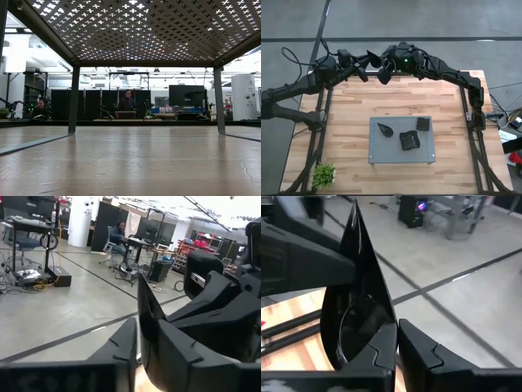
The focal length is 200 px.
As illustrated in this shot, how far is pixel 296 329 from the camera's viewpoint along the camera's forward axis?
58.2cm

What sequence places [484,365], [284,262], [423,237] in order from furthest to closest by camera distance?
[423,237] → [484,365] → [284,262]

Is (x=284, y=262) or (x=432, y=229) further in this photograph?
(x=432, y=229)

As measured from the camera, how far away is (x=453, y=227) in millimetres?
3351

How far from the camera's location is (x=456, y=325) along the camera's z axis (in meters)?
1.88

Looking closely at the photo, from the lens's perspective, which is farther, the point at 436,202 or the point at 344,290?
the point at 436,202

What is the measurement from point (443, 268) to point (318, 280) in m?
2.68

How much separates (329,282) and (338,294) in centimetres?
2.1

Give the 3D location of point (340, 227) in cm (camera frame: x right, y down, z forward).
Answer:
(-87.2, -114.3, 336.8)

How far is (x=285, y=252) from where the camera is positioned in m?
0.10

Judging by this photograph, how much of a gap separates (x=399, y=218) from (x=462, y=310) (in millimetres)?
2439

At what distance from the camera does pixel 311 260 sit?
0.10 meters

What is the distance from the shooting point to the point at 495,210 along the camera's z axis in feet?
16.26

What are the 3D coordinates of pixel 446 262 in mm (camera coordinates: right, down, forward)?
(751, -441, 2795)

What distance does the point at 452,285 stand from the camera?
2.37 meters

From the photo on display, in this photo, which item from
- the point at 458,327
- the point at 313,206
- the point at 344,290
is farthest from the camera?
the point at 458,327

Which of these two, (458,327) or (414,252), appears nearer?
(458,327)

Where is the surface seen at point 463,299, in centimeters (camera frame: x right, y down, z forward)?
(77.2, 6.6, 218.8)

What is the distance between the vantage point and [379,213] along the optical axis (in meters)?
4.11

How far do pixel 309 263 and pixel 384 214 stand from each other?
4243mm

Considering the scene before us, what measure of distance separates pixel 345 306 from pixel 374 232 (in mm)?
3399

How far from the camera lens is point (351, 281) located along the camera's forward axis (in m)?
0.11

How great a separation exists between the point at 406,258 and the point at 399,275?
0.46 m
